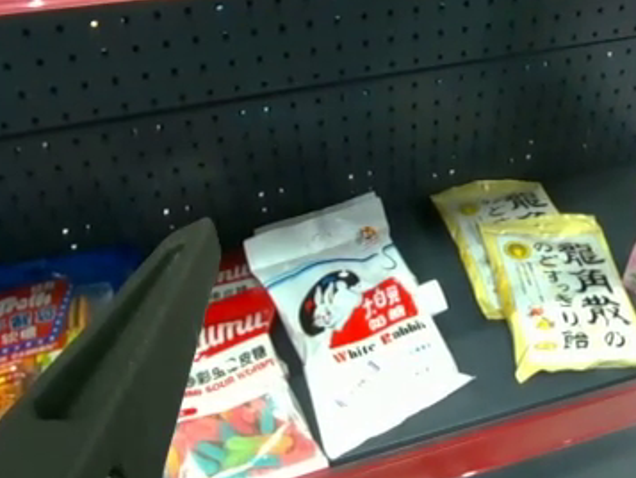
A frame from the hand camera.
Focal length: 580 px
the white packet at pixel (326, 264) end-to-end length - 22 centimeters
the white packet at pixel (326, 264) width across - 13 centimeters
